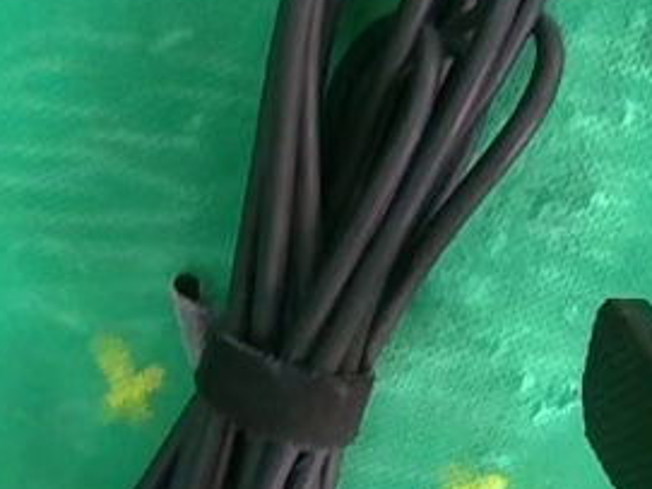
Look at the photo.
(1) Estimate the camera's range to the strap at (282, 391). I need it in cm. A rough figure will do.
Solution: Approximately 16 centimetres
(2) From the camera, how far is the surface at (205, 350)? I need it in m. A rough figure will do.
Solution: Approximately 0.17 metres
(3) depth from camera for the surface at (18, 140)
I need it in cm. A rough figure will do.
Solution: Approximately 17 centimetres
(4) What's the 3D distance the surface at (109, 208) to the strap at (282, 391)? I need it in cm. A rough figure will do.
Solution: Approximately 4 centimetres
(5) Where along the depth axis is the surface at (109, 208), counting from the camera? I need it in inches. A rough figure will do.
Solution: Approximately 7 inches
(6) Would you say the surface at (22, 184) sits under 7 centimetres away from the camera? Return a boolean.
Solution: False
